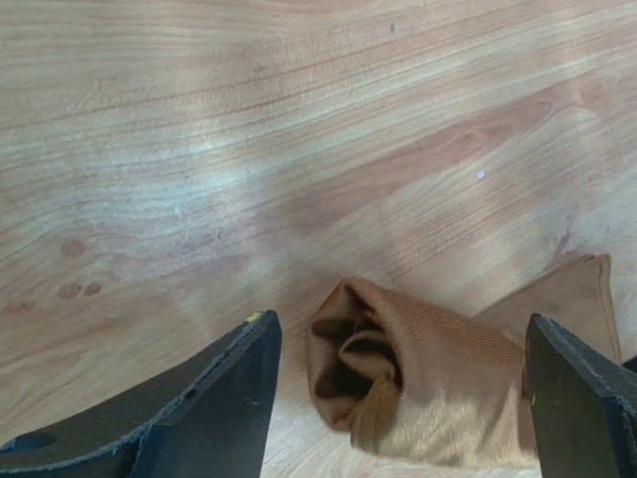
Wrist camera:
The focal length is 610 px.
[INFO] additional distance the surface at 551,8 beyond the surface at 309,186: 58 millimeters
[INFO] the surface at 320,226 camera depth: 198 millimeters
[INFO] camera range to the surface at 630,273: 292 millimeters
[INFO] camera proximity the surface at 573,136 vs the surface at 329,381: the surface at 329,381
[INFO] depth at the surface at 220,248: 181 millimeters
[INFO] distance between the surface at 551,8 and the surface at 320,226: 148 millimeters
